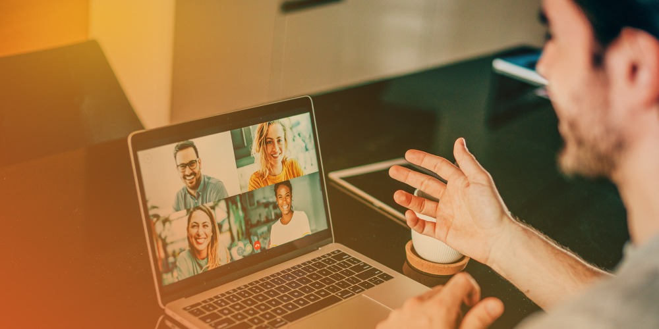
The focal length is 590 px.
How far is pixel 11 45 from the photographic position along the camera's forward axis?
7.17 ft

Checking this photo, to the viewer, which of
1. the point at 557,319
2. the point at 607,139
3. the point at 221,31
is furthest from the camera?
the point at 221,31

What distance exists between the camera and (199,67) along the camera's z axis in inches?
121

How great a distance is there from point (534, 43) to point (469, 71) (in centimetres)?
228

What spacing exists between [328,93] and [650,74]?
139 centimetres

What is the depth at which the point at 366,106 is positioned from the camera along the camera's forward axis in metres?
2.11

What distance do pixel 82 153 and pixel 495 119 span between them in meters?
1.62

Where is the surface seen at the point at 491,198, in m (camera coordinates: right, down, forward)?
(0.29, 0.06, 1.05)

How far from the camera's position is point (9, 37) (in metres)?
2.18

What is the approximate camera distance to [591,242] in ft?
4.29

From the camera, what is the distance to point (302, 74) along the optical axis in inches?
139

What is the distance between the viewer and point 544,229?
1.34m

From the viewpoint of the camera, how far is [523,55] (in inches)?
104

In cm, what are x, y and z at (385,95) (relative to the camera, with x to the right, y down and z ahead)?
(22, -28, 236)

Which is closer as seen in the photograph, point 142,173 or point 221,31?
point 142,173

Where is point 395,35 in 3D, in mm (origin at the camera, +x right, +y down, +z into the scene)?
(442, -869, 3982)

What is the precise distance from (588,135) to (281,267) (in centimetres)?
54

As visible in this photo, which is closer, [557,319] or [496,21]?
[557,319]

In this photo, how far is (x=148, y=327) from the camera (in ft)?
2.93

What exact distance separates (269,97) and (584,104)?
8.97ft

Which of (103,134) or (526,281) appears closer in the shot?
(526,281)

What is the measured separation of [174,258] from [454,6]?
378 cm

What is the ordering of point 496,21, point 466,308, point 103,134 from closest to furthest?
point 466,308 < point 103,134 < point 496,21
